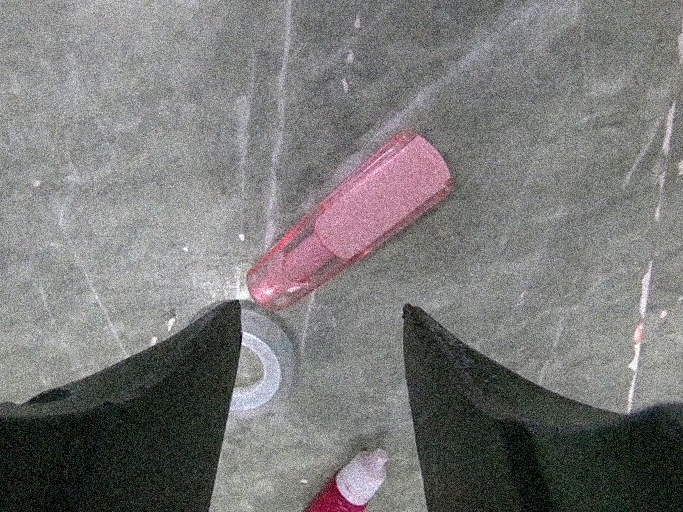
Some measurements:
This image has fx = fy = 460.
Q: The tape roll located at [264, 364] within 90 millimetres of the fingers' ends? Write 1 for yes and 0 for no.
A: 1
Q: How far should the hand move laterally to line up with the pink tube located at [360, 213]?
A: right 13 millimetres
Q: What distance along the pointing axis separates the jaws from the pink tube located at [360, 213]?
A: around 32 millimetres
